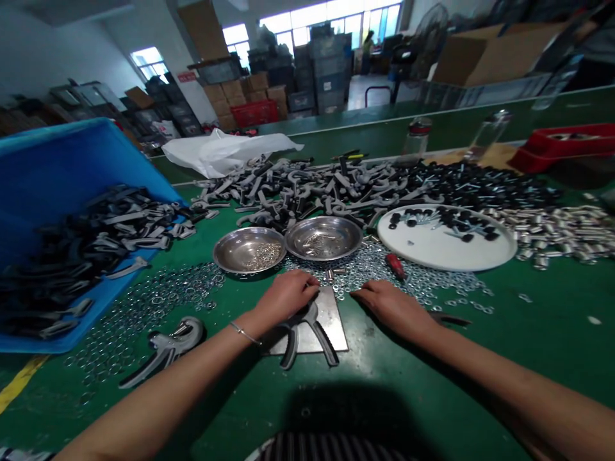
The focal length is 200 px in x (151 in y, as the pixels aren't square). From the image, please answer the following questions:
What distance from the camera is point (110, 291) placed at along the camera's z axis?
0.464m

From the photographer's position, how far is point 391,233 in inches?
21.46

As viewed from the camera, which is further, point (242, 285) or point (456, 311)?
point (242, 285)

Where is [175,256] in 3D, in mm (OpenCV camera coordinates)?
(-407, 107, 570)

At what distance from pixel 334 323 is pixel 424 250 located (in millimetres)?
305

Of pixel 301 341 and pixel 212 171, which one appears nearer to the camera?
pixel 301 341

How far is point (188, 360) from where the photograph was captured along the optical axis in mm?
216

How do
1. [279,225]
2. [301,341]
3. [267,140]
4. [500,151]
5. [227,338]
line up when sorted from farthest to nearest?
[267,140], [500,151], [279,225], [301,341], [227,338]

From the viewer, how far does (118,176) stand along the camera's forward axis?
58.3 cm

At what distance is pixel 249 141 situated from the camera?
0.887 m

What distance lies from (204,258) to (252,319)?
1.221 ft

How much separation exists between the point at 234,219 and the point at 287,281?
48.3cm

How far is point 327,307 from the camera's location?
1.280 ft

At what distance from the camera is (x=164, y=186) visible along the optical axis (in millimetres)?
641

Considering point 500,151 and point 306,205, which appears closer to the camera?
point 306,205

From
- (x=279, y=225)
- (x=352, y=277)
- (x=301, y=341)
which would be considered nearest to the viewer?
(x=301, y=341)

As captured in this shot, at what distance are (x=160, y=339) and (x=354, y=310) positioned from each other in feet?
1.236

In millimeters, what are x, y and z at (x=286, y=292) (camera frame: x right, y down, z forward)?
(-34, 128, 297)

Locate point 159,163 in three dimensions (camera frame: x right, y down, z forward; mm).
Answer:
(-1016, -615, 1305)

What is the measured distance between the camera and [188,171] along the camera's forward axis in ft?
3.716

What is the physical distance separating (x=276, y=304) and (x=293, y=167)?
27.93 inches

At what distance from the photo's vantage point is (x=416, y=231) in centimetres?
54.7

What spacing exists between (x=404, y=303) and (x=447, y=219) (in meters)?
0.371
